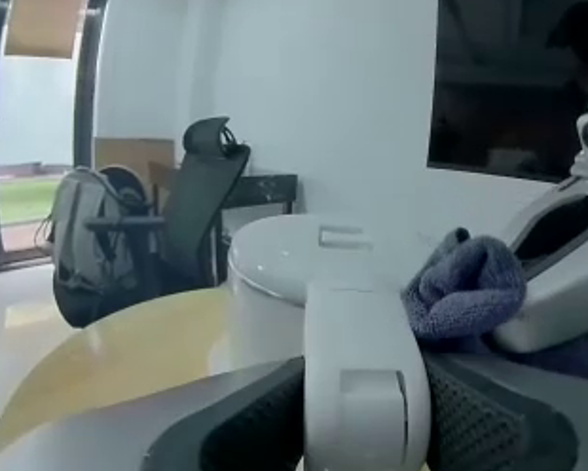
1. Which is the closer of the two, pixel (420, 200) or pixel (181, 25)?
pixel (420, 200)
2. depth from camera for pixel (564, 103)
Report lengths in cm. Number only.
36.3
3. For this photo, is pixel (321, 56) or pixel (422, 357) closer to the camera?
pixel (422, 357)
